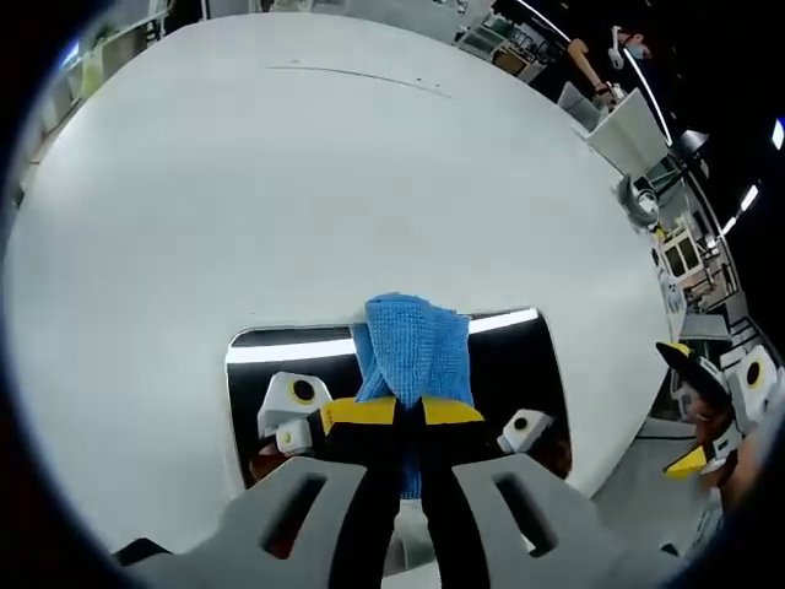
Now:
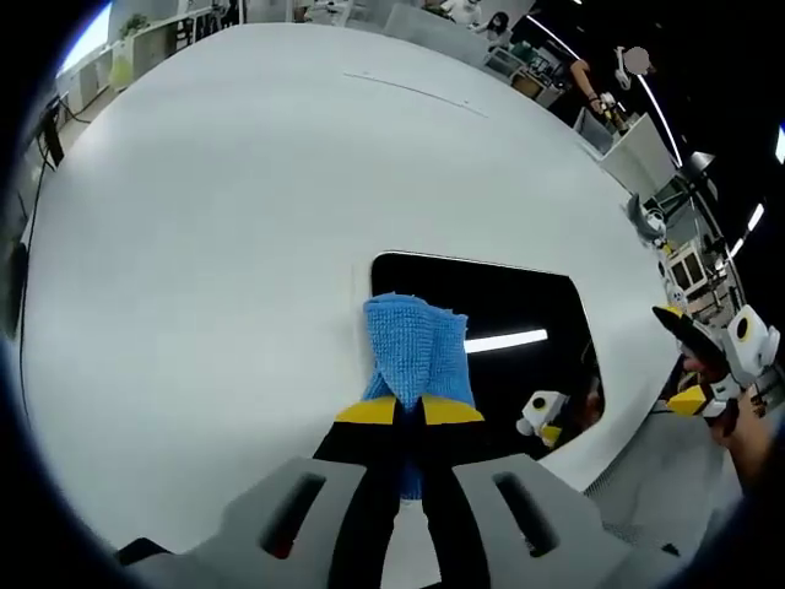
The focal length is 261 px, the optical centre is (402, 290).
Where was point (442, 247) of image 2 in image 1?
[341, 302]
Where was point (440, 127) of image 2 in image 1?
[379, 115]
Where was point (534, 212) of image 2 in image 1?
[498, 218]
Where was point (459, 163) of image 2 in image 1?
[393, 163]
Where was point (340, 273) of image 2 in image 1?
[210, 358]
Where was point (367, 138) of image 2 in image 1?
[271, 149]
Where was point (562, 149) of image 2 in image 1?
[544, 128]
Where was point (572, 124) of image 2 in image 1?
[556, 99]
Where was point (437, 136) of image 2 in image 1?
[369, 130]
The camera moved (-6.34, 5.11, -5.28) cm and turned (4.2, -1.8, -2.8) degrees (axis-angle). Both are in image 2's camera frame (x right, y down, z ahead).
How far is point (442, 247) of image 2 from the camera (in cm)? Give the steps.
Match in image 1: (341, 302)
Lens distortion: small
Corrected for the turn = (341, 302) rotated by (-4.2, 1.8, 2.8) degrees = (348, 318)
Parallax in x = 348 - 442 = -94 px
Pixels from centre = 348 - 402 = -54 px
Depth = (focal length × move right - pixels from centre × move ahead) / parallax = (261 × (-6.34) - (-54) × (-5.28)) / (-94) = (-1654.74 - 285.12) / (-94) = -1939.86 / (-94) = 20.6 cm
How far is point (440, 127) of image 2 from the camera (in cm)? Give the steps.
Match in image 1: (379, 115)
Lens distortion: too large to triangulate
Depth by eye ≈ 31.4 cm
